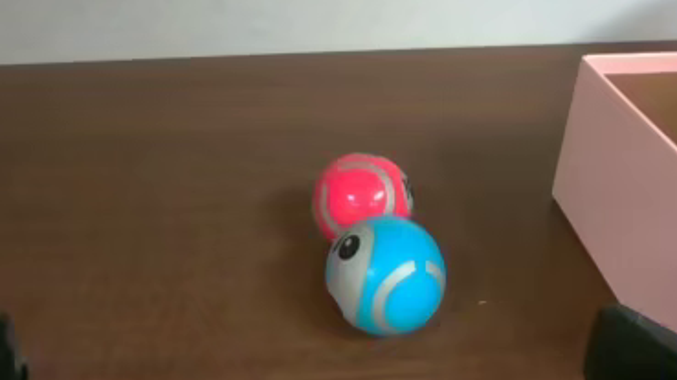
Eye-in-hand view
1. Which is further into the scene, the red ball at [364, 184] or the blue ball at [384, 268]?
the red ball
